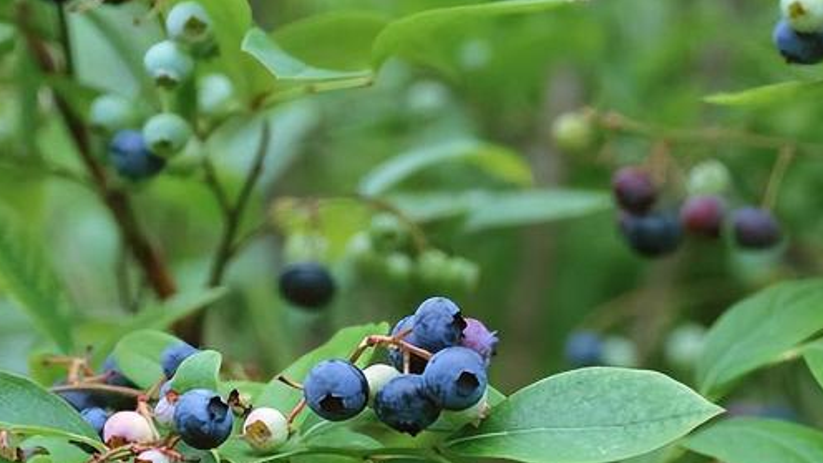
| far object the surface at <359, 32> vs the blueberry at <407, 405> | The surface at <359, 32>. |
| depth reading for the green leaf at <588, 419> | 42.5cm. |
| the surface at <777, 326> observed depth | 53.9cm. |
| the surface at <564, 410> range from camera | 42.9cm. |
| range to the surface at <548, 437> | 42.7cm. |
